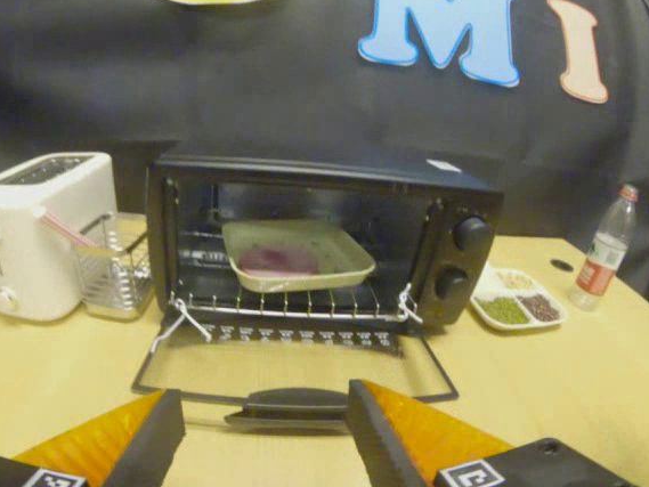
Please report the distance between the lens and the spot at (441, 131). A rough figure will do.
653 millimeters
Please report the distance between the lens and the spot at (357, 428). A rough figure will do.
132 millimeters
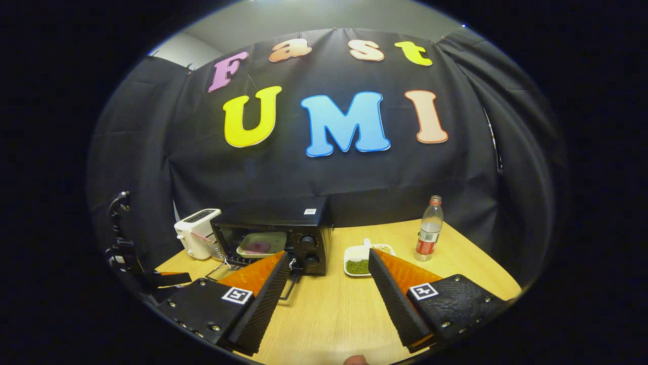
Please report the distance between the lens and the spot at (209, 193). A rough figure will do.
787 millimeters
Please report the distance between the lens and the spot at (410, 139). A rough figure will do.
624 millimeters
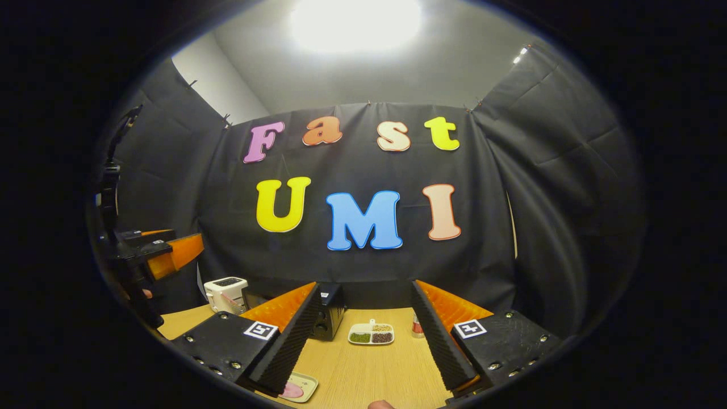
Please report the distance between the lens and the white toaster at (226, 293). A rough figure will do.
477 millimeters
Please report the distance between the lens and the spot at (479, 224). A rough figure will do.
766 millimeters
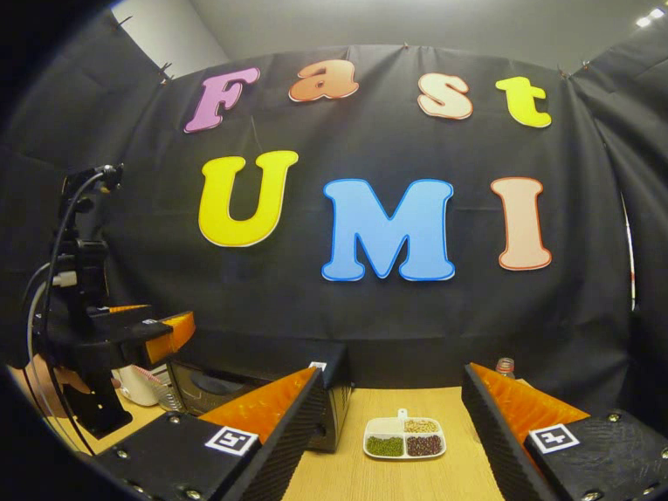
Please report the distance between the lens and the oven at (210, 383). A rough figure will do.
408 millimeters
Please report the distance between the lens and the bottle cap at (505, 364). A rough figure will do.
358 millimeters
